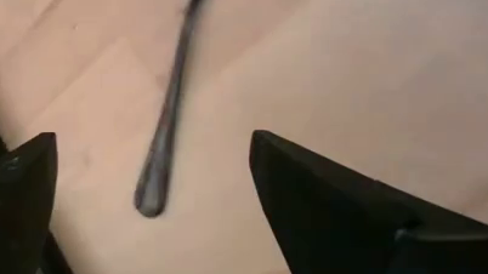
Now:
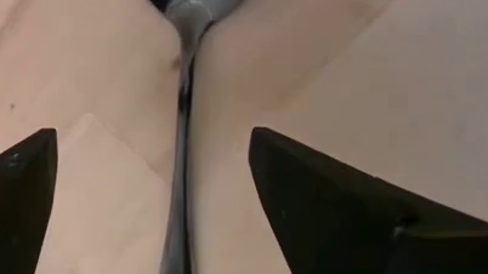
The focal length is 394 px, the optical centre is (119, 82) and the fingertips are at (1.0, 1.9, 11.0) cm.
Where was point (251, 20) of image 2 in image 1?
out of view
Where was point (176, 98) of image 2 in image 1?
[179, 35]
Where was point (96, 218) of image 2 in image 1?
[110, 115]
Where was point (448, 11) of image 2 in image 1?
out of view
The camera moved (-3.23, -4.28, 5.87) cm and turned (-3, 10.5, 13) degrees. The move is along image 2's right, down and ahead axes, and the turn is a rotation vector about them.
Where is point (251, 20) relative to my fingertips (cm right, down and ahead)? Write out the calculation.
Same point in image 1: out of view, so can't triangulate
Estimated depth ≈ 12.5 cm
Right of the camera = (x − centre x) × depth / focal length = (251 − 119) × 12.5 / 394 = 4.2 cm
Down from the camera = (y − centre y) × depth / focal length = (20 − 82) × 12.5 / 394 = -2.0 cm
Offset = (right, down, depth) − fingertips = (4.2, -2.0, 12.5) − (1.0, 1.9, 11.0) = (3.2, -3.9, 1.5) cm
Is that point where the fingertips would close? no
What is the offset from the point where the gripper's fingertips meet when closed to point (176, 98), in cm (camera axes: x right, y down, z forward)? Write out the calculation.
Same point in image 1: (179, 35)
Lens distortion: small
With the camera's turn undone = (179, 35) rotated by (3, -10.5, -13) degrees = (93, 10)
Parallax in y = 10 − 98 = -88 px
Pixels from centre = 10 − 82 = -72 px
Depth = (focal length × move down − pixels from centre × move ahead) / parallax = (394 × (-4.28) − (-72) × 5.87) / (-88) = (-1686.32 − (-422.64)) / (-88) = -1263.68 / (-88) = 14.4 cm
Right of the camera = (x − centre x) × depth / focal length = (176 − 119) × 14.4 / 394 = 2.1 cm
Down from the camera = (y − centre y) × depth / focal length = (98 − 82) × 14.4 / 394 = 0.6 cm
Offset = (right, down, depth) − fingertips = (2.1, 0.6, 14.4) − (1.0, 1.9, 11.0) = (1.1, -1.3, 3.4) cm
Is that point where the fingertips would close? no
